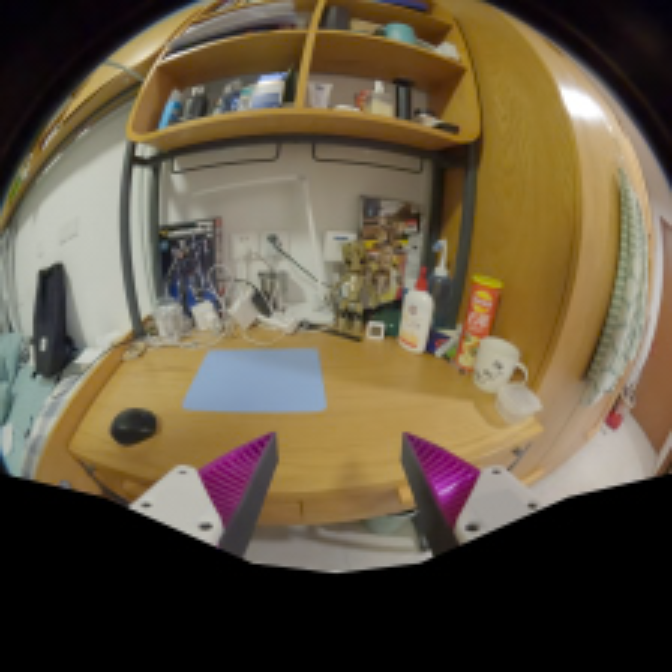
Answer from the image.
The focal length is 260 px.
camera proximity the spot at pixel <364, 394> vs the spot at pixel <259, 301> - The spot at pixel <364, 394>.
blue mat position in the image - <259, 379>
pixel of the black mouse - <133, 427>
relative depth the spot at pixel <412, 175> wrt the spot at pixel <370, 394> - 226 millimetres.
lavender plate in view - No.
